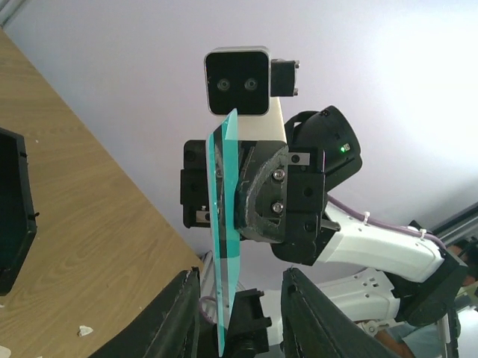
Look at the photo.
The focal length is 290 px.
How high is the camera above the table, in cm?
Approximately 33.0 cm

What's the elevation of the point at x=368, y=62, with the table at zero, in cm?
Approximately 55.1 cm

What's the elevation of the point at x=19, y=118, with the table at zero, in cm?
Approximately 0.0 cm

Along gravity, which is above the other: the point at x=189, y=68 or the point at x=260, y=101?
The point at x=260, y=101

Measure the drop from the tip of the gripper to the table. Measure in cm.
Approximately 28.9 cm

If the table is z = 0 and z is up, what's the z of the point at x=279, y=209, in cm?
Approximately 29.9 cm

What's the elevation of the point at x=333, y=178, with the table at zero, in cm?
Approximately 34.2 cm

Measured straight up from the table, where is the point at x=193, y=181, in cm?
Approximately 25.8 cm

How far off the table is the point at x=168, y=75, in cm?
Approximately 20.7 cm

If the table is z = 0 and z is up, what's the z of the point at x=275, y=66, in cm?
Approximately 35.1 cm

